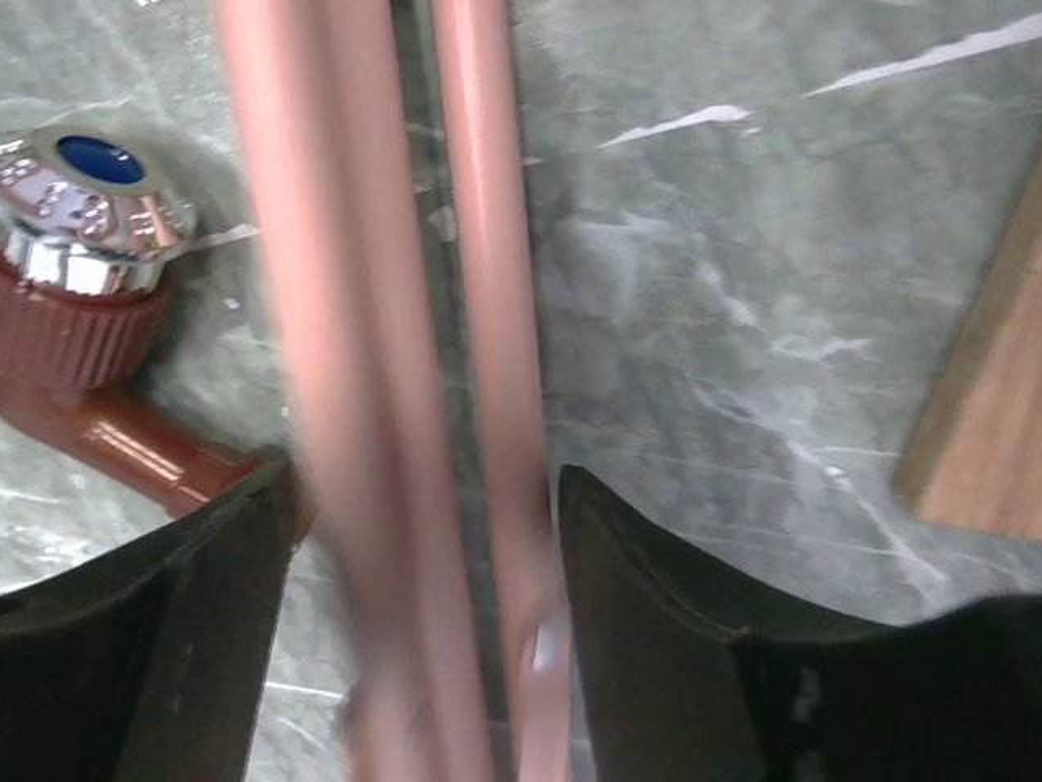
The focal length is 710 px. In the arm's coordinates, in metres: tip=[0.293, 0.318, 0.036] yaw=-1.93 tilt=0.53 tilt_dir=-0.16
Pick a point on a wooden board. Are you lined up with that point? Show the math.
Wooden board: pixel (1015, 456)
Spot straight below the gripper: (423, 476)
Error right in the image ~ 0.122 m
Error up in the image ~ 0.006 m
Image right, in the arm's axes = (cos(yaw), sin(yaw)) = (cos(-1.93), sin(-1.93)) = (-0.352, -0.936)
Image up, in the arm's axes = (-sin(yaw), cos(yaw)) = (0.936, -0.352)
Move = error right * image right + error up * image up = 0.122 * (-0.352, -0.936) + 0.006 * (0.936, -0.352) = (-0.037, -0.116) m
New position = tip + move = (0.293, 0.318) + (-0.037, -0.116) = (0.256, 0.202) m
Distance to move = sqrt((-0.037)**2 + (-0.116)**2) = 0.122 m
Lined up (within 0.02 m)? 0.122 >= 0.02, so no
